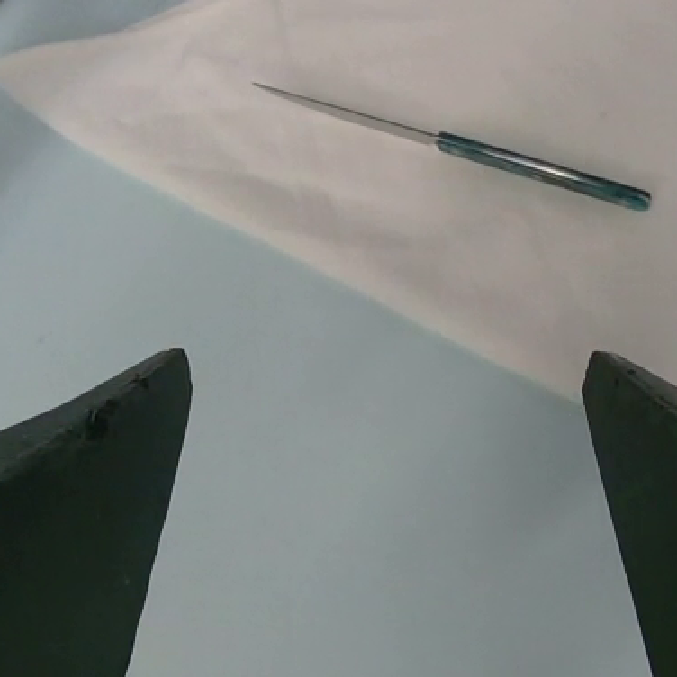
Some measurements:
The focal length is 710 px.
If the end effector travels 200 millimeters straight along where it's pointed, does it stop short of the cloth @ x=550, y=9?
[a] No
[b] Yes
b

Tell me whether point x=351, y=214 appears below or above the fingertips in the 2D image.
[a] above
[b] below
a

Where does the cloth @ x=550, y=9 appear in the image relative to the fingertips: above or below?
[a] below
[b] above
b

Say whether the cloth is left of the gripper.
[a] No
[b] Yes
a

